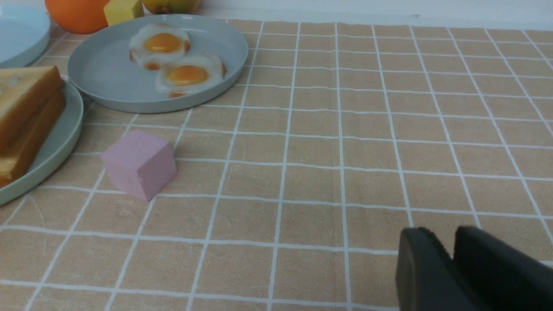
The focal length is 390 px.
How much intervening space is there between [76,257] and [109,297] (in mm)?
42

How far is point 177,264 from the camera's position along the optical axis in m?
0.257

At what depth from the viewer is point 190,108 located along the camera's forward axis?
38.2cm

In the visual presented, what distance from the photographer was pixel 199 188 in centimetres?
30.6

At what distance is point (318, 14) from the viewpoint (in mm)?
542

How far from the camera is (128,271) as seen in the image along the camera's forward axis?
25.4 cm

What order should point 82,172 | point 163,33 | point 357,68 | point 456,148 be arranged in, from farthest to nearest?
point 163,33, point 357,68, point 456,148, point 82,172

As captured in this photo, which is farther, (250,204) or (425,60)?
(425,60)

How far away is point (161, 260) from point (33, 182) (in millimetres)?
124

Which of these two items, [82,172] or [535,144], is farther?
[535,144]

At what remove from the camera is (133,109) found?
0.366 meters

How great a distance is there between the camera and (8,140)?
290mm

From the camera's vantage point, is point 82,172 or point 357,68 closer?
point 82,172

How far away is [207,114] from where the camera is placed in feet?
1.231

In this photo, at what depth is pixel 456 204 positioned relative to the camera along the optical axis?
11.65 inches

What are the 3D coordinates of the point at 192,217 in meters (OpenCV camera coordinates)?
(-0.068, 0.040, 0.285)

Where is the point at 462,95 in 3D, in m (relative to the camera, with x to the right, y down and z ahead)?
(0.181, -0.069, 0.401)

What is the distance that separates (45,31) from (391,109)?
1.295ft

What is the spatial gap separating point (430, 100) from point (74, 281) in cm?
34.3

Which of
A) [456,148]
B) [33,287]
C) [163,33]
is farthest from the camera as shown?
[163,33]

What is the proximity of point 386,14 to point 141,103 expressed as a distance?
1.172 feet

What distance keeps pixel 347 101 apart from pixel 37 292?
29.8 cm

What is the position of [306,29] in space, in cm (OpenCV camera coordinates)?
(2.8, -17.3, 50.9)
